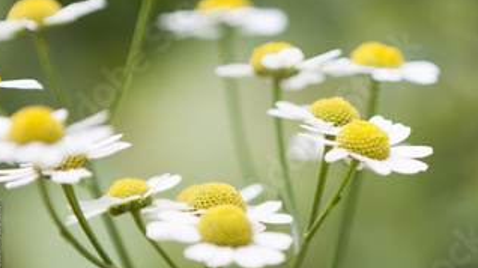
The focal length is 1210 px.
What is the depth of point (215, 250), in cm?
15.7
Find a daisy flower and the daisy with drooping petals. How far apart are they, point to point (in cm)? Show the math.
Daisy flower: at (62, 170), depth ≈ 16.1 cm
Daisy with drooping petals: at (226, 231), depth ≈ 15.9 cm
Difference in the image plane ≈ 2.3 cm
Depth difference = 16.1 − 15.9 = 0.2 cm
Straight-line distance = √(difference in the image plane² + depth difference²) = √(2.3² + 0.2²) = 2.3 cm
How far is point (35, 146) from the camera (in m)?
0.157
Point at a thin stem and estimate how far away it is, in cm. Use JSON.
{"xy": [347, 210], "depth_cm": 21.1}
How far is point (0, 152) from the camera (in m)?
0.157
